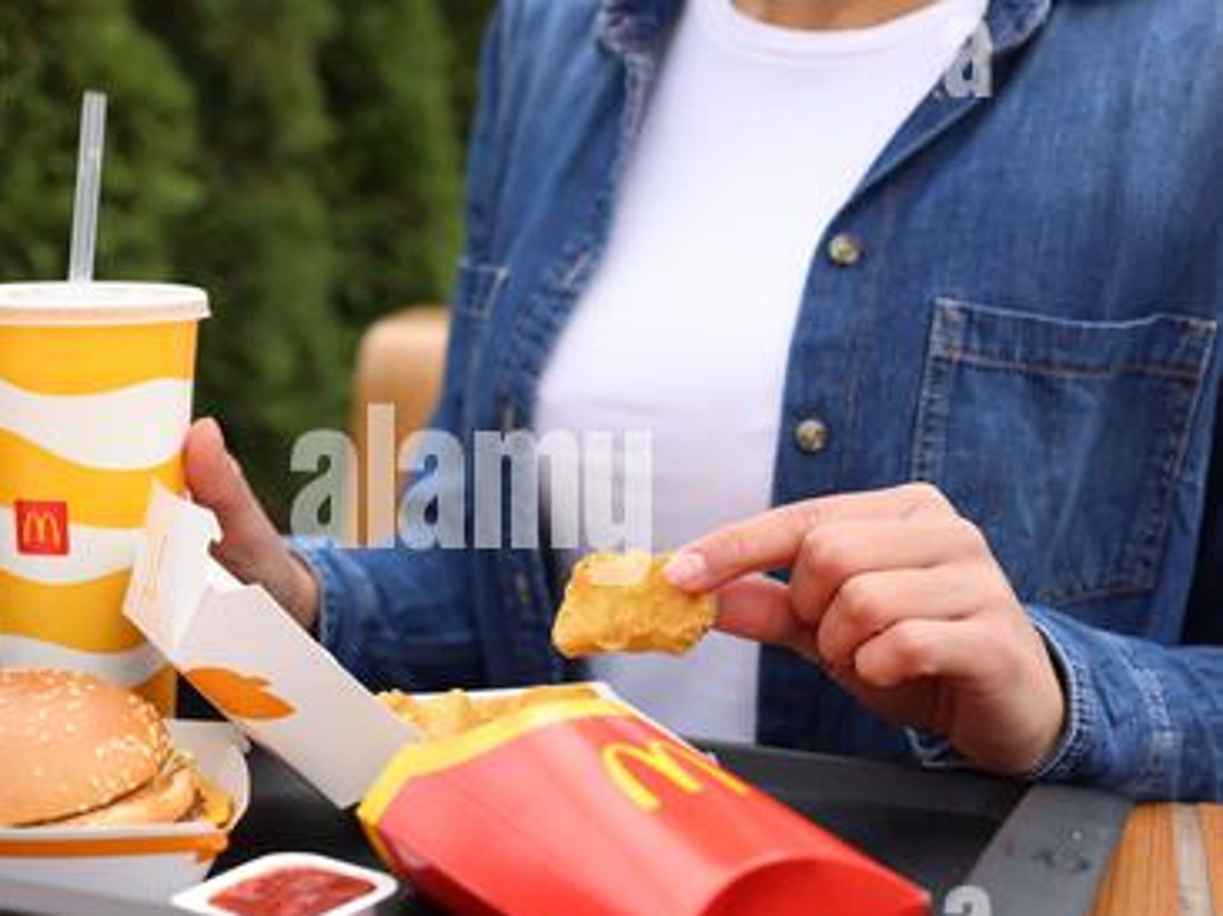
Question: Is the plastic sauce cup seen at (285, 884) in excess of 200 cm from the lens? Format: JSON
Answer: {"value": false}

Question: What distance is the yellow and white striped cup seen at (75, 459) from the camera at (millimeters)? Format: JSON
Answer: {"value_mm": 943}

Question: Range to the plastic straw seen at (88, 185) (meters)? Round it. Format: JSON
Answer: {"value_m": 0.97}

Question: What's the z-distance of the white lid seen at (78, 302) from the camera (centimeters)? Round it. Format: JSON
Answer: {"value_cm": 95}

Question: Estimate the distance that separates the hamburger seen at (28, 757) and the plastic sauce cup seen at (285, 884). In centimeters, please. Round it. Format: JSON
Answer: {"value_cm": 9}

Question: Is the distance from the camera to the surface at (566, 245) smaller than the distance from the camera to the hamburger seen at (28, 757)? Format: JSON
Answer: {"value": false}

